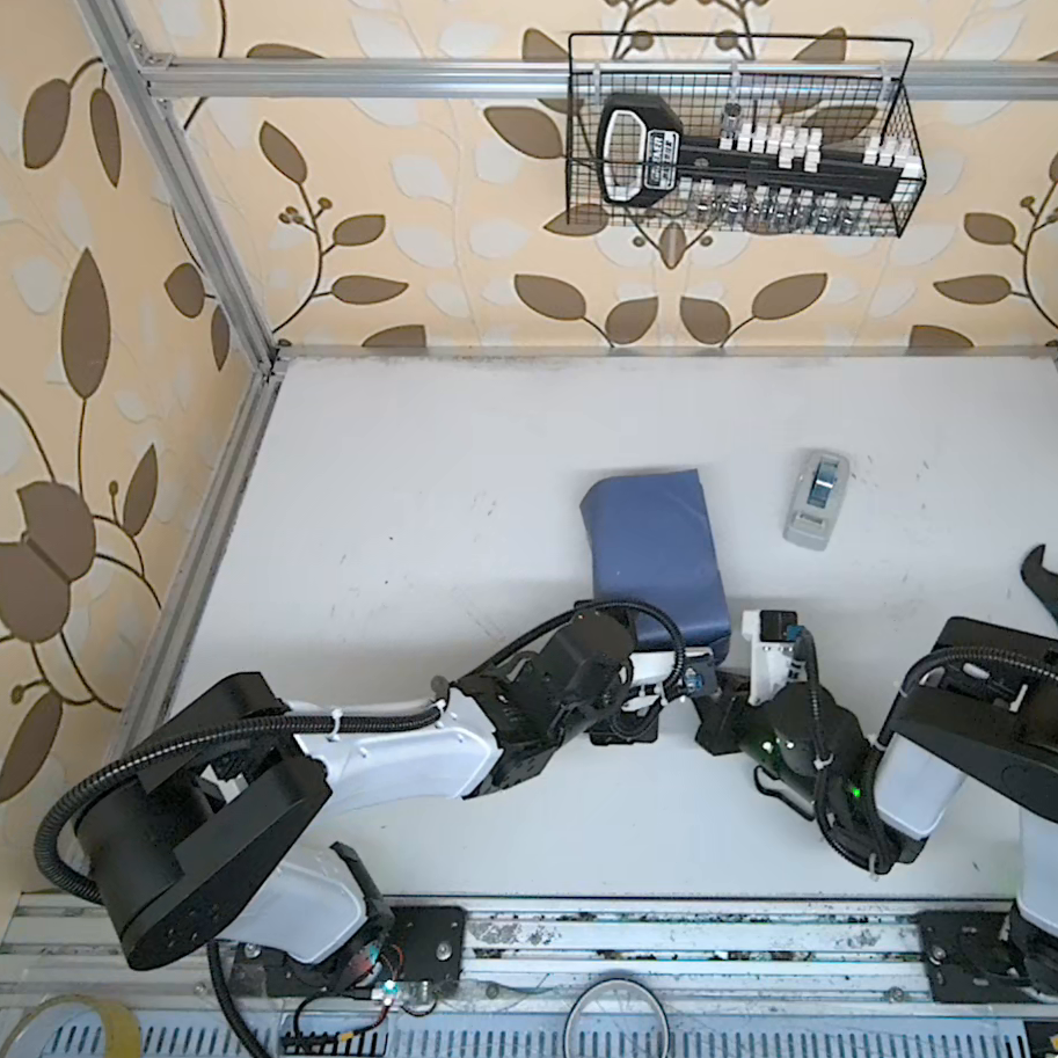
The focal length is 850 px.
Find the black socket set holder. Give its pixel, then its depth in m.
(646, 159), 0.858 m
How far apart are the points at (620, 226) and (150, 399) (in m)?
0.61
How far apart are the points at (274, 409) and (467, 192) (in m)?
0.41
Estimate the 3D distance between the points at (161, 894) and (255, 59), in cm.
83.2
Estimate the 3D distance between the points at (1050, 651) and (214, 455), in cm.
104.7
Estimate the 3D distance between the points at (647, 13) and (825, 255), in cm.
39.9
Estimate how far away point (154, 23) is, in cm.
90.7
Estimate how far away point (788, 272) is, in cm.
116.6
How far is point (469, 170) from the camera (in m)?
1.04
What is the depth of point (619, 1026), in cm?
72.1
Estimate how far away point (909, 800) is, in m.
0.65
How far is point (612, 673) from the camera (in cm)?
68.7
